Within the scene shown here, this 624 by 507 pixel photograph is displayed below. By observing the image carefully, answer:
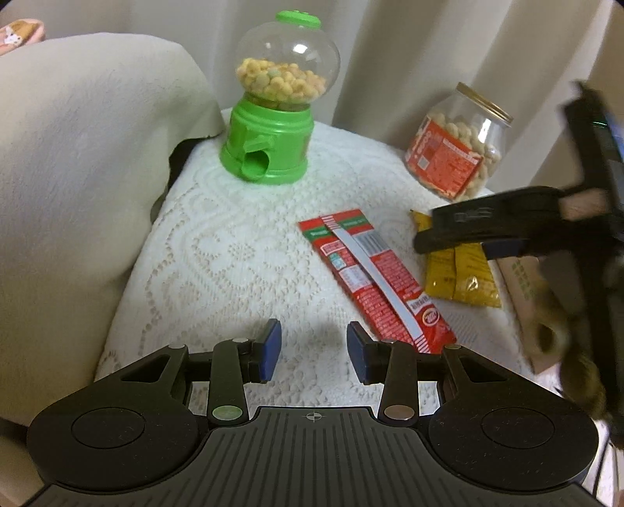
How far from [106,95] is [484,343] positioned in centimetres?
31.0

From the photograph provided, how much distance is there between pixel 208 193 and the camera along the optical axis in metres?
0.222

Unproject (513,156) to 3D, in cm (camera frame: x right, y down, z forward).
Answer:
(33.8, -17.3, 39.0)

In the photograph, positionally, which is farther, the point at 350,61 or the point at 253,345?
the point at 350,61

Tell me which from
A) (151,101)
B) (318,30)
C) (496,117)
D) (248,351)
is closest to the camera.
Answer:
(248,351)

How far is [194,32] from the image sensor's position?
0.258 metres

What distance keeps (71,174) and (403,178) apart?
1.090 feet

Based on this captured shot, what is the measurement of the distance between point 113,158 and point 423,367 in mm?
171

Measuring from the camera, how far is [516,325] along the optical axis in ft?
0.788

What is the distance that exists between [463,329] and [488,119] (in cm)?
25.6

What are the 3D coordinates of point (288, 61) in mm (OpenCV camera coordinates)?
(-18, -148, 184)

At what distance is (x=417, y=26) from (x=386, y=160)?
191 mm

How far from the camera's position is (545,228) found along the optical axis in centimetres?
12.9

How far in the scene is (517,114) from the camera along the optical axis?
33.2 centimetres

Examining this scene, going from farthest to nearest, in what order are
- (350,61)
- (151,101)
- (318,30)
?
(350,61) > (318,30) > (151,101)

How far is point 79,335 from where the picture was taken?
10.8 cm

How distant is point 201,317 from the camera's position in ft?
0.518

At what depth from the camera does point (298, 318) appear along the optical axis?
0.178 metres

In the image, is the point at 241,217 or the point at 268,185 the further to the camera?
the point at 268,185

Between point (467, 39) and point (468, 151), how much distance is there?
0.549 feet

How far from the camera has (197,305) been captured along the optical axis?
0.162 metres

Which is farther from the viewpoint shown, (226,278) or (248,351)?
(226,278)

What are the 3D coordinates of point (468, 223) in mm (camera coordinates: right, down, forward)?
(95, -22, 162)
